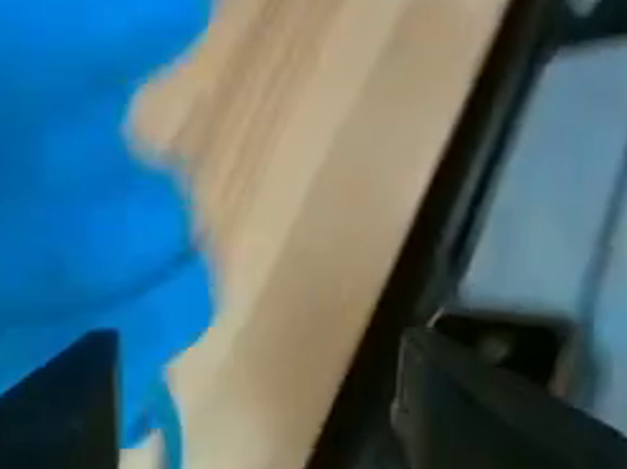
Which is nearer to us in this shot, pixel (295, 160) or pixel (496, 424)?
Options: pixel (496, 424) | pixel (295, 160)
pixel (496, 424)

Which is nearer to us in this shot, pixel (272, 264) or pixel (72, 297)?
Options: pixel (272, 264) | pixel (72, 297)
pixel (72, 297)

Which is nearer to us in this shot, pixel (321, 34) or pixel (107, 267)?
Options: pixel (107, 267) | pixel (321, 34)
pixel (107, 267)

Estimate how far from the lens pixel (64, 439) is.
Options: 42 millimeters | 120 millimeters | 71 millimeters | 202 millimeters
71 millimeters

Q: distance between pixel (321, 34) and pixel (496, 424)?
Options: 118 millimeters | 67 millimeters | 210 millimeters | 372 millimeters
210 millimeters

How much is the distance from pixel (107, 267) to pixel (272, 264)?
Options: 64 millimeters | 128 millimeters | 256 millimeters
128 millimeters

